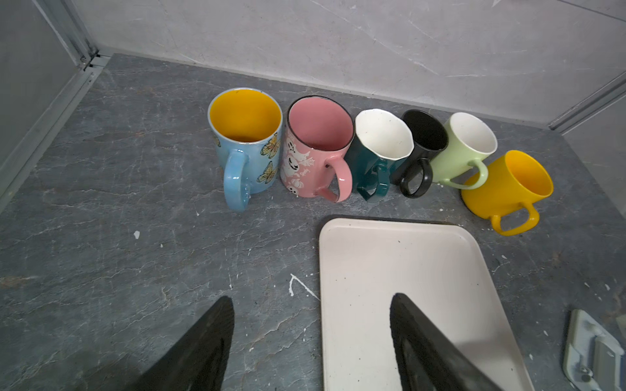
With x set to the yellow mug @ (518,183)'s center column, would img[:, :x] contain the handle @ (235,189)'s center? yes
Interpolating halfway from the handle toward the yellow mug @ (518,183), is the new point to the right or left of where you started? right
Calling sorted(objects, key=lambda o: o.y) on pixel coordinates with y pointing down, which is first, the pink mug @ (320,125) or the handle? the pink mug
After rotating the image 360 degrees, is the light green mug @ (470,150) on the right or left of the pink mug @ (320,125)? right
